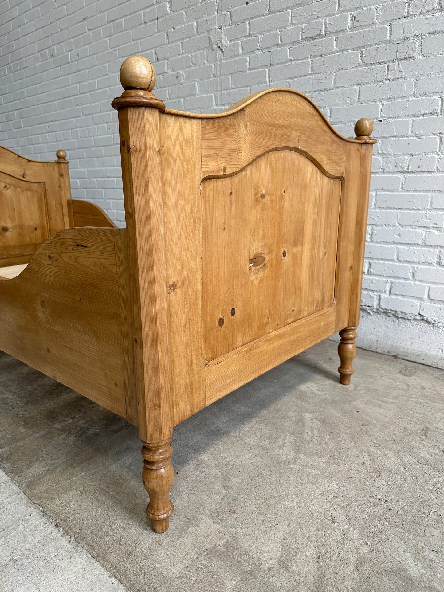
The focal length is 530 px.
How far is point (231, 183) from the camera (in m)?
1.23
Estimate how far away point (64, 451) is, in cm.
148.6
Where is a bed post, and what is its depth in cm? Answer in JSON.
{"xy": [147, 279], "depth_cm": 106.5}
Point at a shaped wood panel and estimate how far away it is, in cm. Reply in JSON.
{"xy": [267, 248], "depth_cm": 139.4}
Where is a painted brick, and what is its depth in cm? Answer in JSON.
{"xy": [402, 201], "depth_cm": 199.3}
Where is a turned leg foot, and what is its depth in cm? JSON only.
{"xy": [159, 482], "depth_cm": 117.4}
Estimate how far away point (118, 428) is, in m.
1.61
